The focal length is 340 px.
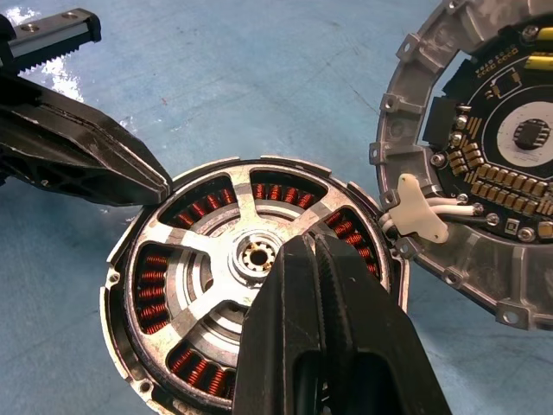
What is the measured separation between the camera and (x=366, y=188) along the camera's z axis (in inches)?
6.53

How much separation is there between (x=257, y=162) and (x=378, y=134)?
0.046 metres

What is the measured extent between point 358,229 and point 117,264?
0.082 m

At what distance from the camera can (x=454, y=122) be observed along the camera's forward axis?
0.335 ft

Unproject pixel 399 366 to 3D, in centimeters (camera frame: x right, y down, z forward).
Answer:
(2.1, 2.7, 5.7)

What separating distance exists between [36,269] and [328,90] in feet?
0.592

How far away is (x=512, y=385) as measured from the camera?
117 mm

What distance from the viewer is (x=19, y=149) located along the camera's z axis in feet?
0.343

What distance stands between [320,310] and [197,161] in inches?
4.99

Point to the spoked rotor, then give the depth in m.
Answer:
[234,259], 0.108 m

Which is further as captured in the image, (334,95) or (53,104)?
(334,95)

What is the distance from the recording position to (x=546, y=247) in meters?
0.084

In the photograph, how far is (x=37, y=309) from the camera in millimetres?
134

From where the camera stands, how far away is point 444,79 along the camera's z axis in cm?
10.7

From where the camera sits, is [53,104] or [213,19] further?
[213,19]

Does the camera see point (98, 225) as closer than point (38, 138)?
No

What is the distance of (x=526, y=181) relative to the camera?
0.088 metres

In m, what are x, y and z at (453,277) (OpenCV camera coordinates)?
(0.055, 0.021, 0.101)
